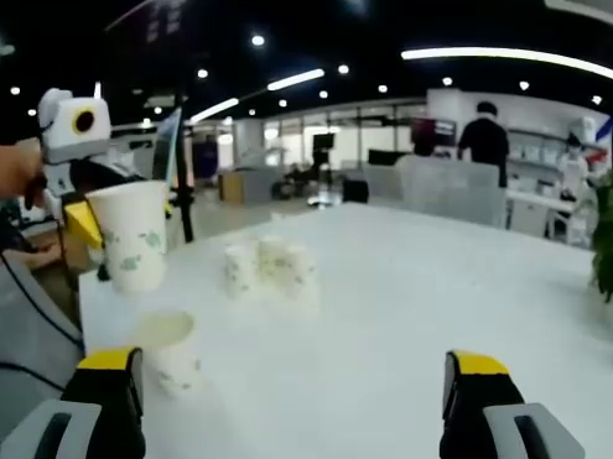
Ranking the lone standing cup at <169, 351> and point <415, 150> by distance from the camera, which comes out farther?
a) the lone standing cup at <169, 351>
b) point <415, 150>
b
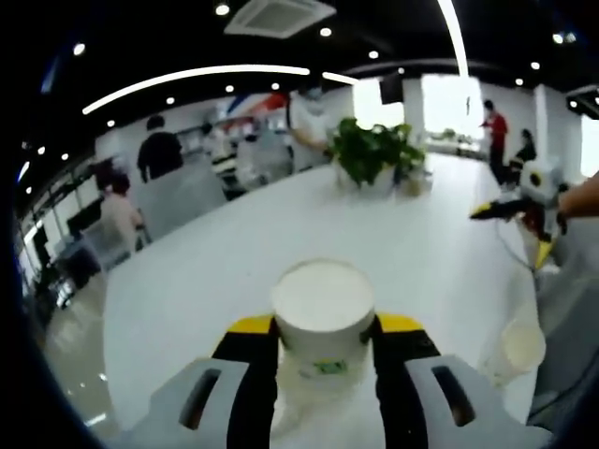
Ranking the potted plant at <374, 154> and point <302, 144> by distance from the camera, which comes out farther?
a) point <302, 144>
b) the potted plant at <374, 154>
a
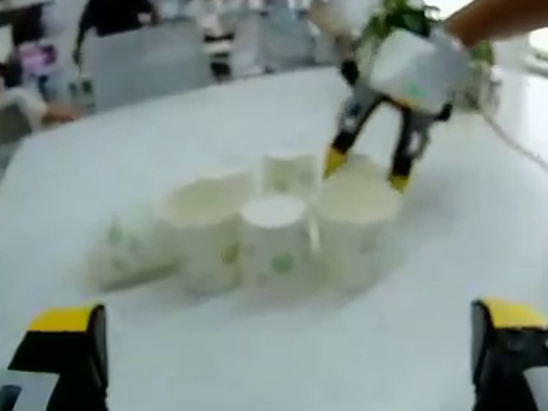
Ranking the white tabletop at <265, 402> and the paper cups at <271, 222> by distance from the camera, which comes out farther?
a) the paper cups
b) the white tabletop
a
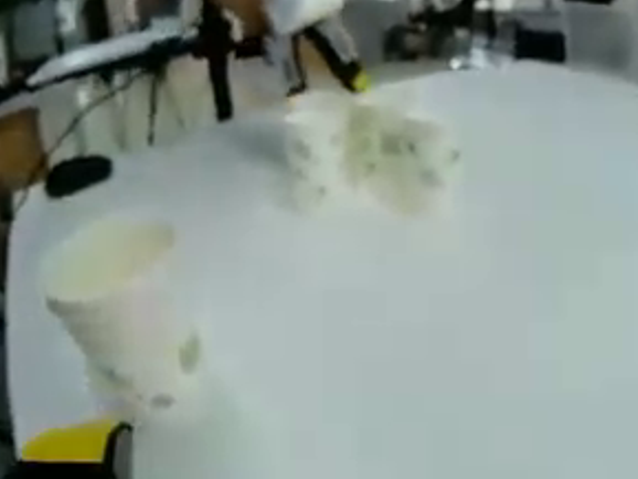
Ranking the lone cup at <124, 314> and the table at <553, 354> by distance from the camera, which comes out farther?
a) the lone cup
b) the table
b
